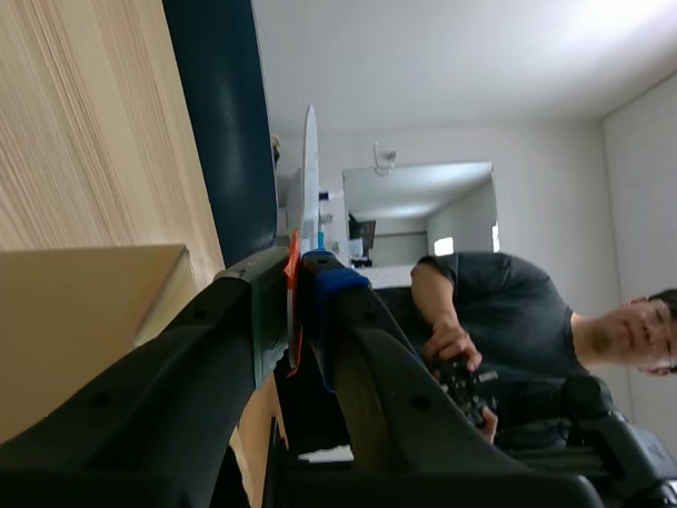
> how far is it the brown cardboard box located at 65,314 to the dark blue chair located at 222,111
The direct distance between the brown cardboard box located at 65,314 and the dark blue chair located at 222,111 works out to 0.464m.
> how far away is the person located at 509,314 from the surface at 205,76
The vector from the surface at 205,76 to the person located at 509,314 has a length of 0.855m.
> which is deeper the surface at 158,200 or the person located at 509,314
Comparing how far the surface at 158,200 and the person located at 509,314 are from the camera, the farther is the person located at 509,314.
